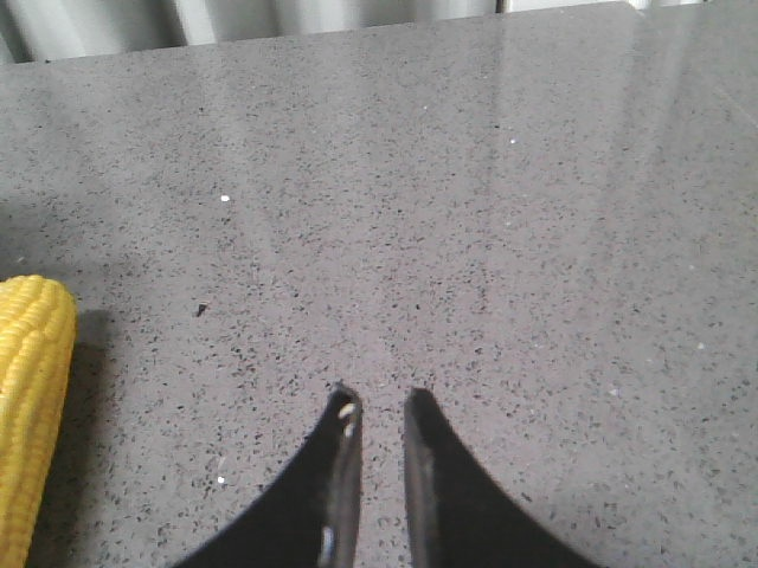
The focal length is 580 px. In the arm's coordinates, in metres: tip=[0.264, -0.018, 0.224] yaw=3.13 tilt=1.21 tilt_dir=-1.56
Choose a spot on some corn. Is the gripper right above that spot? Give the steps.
Corn: at (30, 402)
Going straight down, the gripper lands: below the picture
Offset right in the picture ≈ -0.137 m
Offset up in the picture ≈ 0.067 m
Picture right, in the arm's axes = (cos(yaw), sin(yaw)) = (cos(3.13), sin(3.13)) = (-1.000, 0.012)
Picture up, in the arm's axes = (-sin(yaw), cos(yaw)) = (-0.012, -1.000)
Move = offset right × picture right + offset up × picture up = -0.137 × (-1.000, 0.012) + 0.067 × (-0.012, -1.000) = (0.136, -0.069) m
Goal = tip + move = (0.264, -0.018) + (0.136, -0.069) = (0.400, -0.087) m
Length of the move = √(0.136² + (-0.069)²) = 0.153 m
Lined up (within 0.02 m)? 0.153 ≥ 0.02, so no
